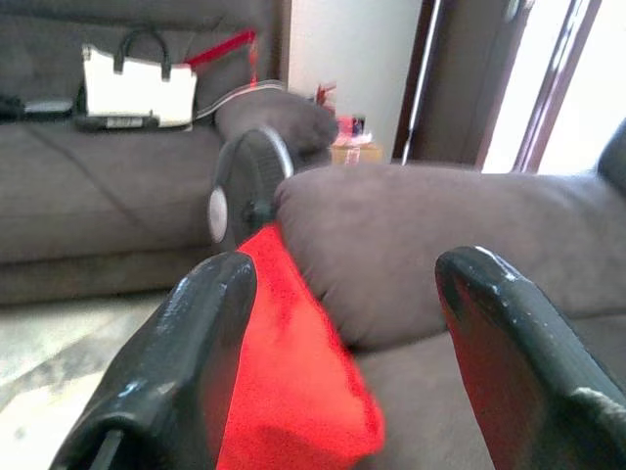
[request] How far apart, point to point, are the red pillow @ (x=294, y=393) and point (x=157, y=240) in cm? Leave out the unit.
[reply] 73
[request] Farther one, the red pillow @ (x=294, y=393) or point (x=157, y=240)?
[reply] point (x=157, y=240)
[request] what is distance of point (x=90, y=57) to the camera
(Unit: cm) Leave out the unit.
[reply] 109
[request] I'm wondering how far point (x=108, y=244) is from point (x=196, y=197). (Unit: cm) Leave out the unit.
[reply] 23
